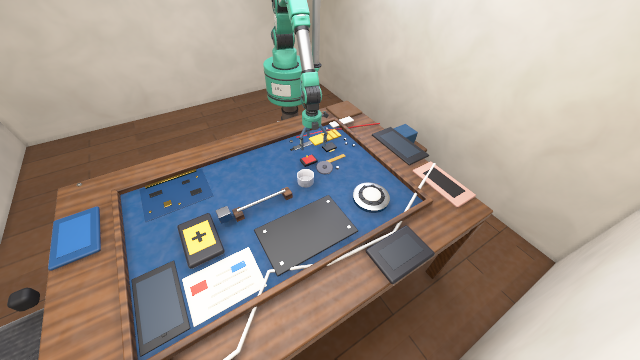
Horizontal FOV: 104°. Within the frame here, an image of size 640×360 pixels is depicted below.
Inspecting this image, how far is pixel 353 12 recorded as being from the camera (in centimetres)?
274.2

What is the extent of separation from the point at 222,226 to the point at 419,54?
2.175 metres

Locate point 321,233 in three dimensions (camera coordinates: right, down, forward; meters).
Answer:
(0.007, 0.247, 1.166)

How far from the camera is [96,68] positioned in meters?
2.581

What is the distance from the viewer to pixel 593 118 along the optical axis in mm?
1451

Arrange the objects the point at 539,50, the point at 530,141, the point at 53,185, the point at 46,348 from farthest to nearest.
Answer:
the point at 53,185 → the point at 530,141 → the point at 539,50 → the point at 46,348

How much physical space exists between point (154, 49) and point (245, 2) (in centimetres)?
114.2

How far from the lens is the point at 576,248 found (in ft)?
5.784

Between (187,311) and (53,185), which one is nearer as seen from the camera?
(187,311)

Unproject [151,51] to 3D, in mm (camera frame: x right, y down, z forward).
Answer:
(-1826, -1392, 2732)

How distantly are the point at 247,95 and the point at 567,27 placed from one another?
3.244 metres

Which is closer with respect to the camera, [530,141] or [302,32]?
[302,32]

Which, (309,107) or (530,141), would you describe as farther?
(530,141)

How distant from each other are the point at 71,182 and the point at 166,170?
1693 mm

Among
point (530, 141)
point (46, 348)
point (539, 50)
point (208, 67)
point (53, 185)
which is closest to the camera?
point (46, 348)

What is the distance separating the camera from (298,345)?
0.875 metres

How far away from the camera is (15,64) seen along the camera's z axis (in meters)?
2.273

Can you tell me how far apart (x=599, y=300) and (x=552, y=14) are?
1.550 m

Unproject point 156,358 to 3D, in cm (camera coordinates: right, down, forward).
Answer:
(-52.6, 57.4, 81.1)

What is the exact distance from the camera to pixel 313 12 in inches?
62.41

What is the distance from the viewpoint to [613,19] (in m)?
1.260

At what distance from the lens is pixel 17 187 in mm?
2289

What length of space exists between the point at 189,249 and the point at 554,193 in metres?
2.298
